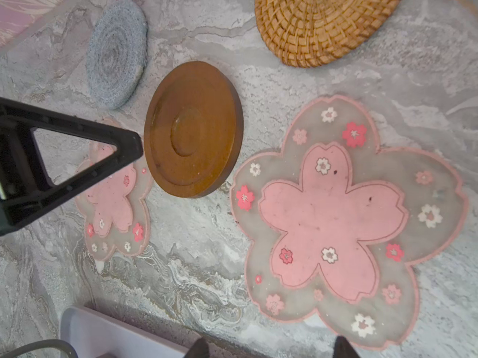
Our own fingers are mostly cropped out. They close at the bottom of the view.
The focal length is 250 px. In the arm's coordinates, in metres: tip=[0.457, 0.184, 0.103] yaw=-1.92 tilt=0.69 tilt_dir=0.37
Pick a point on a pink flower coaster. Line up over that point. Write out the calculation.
Pink flower coaster: pixel (337, 221)
Where the gripper would land: (325, 294)
Gap right in the image ≈ 0.009 m
Gap up in the image ≈ 0.047 m
Image right, in the arm's axes = (cos(yaw), sin(yaw)) = (cos(-1.92), sin(-1.92)) = (-0.342, -0.940)
Image up, in the arm's axes = (-sin(yaw), cos(yaw)) = (0.940, -0.342)
Move = gap right × image right + gap up × image up = 0.009 × (-0.342, -0.940) + 0.047 × (0.940, -0.342) = (0.041, -0.025) m
Goal = tip + move = (0.457, 0.184) + (0.041, -0.025) = (0.498, 0.159) m
Length of the move = √(0.041² + (-0.025)²) = 0.048 m
Lined up before the move (within 0.02 m)? 0.048 ≥ 0.02, so no
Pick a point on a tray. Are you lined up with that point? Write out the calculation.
Tray: pixel (128, 335)
Where the gripper would land: (325, 294)
Gap right in the image ≈ -0.216 m
Gap up in the image ≈ -0.070 m
Image right, in the arm's axes = (cos(yaw), sin(yaw)) = (cos(-1.92), sin(-1.92)) = (-0.342, -0.940)
Image up, in the arm's axes = (-sin(yaw), cos(yaw)) = (0.940, -0.342)
Move = gap right × image right + gap up × image up = -0.216 × (-0.342, -0.940) + (-0.070) × (0.940, -0.342) = (0.008, 0.227) m
Goal = tip + move = (0.457, 0.184) + (0.008, 0.227) = (0.465, 0.411) m
Length of the move = √(0.008² + 0.227²) = 0.227 m
Lined up (within 0.02 m)? 0.227 ≥ 0.02, so no
